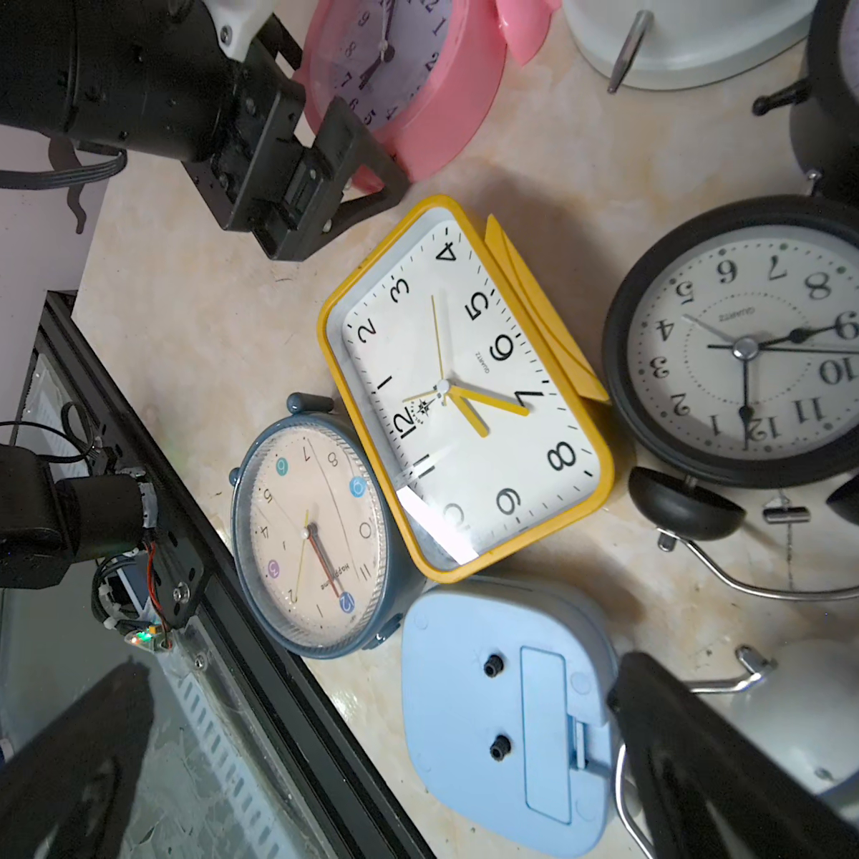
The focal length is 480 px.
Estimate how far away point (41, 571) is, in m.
0.337
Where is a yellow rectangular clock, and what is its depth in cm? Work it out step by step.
Location: (465, 377)
Edge pixels: (359, 433), (565, 327)
Apparent size = sqrt((565 - 359)^2 + (433 - 327)^2) = 232 px
Real size ≈ 10.8 cm
Distance from the camera = focal length * real size / apparent size = 480 * 10.8 / 232 = 22.3 cm
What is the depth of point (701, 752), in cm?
7.2
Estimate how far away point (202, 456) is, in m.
0.385
